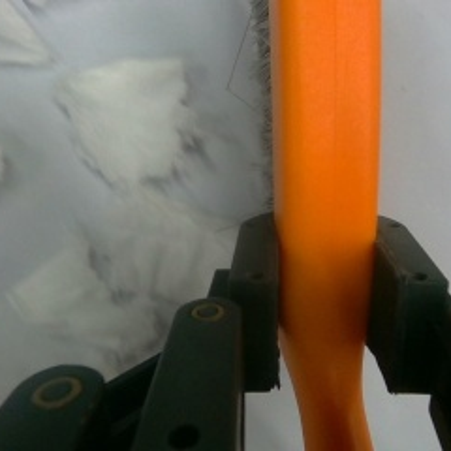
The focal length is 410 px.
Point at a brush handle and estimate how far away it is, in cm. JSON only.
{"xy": [324, 31], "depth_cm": 8.0}
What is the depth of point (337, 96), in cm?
8.3
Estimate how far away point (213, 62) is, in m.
0.160
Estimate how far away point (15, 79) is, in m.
0.147
